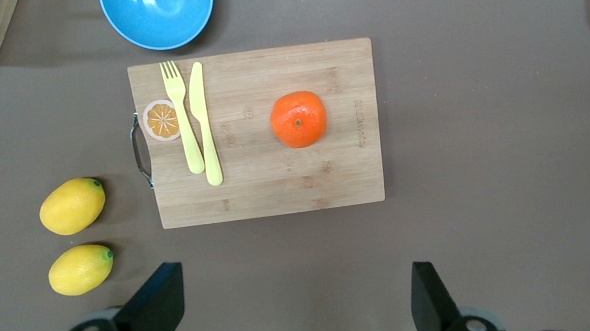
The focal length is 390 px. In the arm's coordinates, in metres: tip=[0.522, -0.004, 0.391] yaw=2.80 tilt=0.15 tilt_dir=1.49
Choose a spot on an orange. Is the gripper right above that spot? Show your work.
Orange: at (298, 114)
Where the gripper would land: (303, 113)
Error right in the image ≈ -0.007 m
Error up in the image ≈ -0.001 m
Image right, in the arm's axes = (cos(yaw), sin(yaw)) = (cos(2.80), sin(2.80)) = (-0.942, 0.335)
Image up, in the arm's axes = (-sin(yaw), cos(yaw)) = (-0.335, -0.942)
Move = error right × image right + error up × image up = -0.007 × (-0.942, 0.335) + (-0.001) × (-0.335, -0.942) = (0.007, -0.001) m
New position = tip + move = (0.522, -0.004) + (0.007, -0.001) = (0.529, -0.005) m
Length of the move = √(0.007² + (-0.001)²) = 0.007 m
Lined up (within 0.02 m)? 0.007 < 0.02, so yes
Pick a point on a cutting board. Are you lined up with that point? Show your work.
Cutting board: at (272, 179)
Where the gripper would land: (303, 113)
Error right in the image ≈ -0.049 m
Error up in the image ≈ -0.106 m
Image right, in the arm's axes = (cos(yaw), sin(yaw)) = (cos(2.80), sin(2.80)) = (-0.942, 0.335)
Image up, in the arm's axes = (-sin(yaw), cos(yaw)) = (-0.335, -0.942)
Move = error right × image right + error up × image up = -0.049 × (-0.942, 0.335) + (-0.106) × (-0.335, -0.942) = (0.082, 0.083) m
New position = tip + move = (0.522, -0.004) + (0.082, 0.083) = (0.604, 0.079) m
Length of the move = √(0.082² + 0.083²) = 0.117 m
Lined up (within 0.02 m)? 0.117 ≥ 0.02, so no
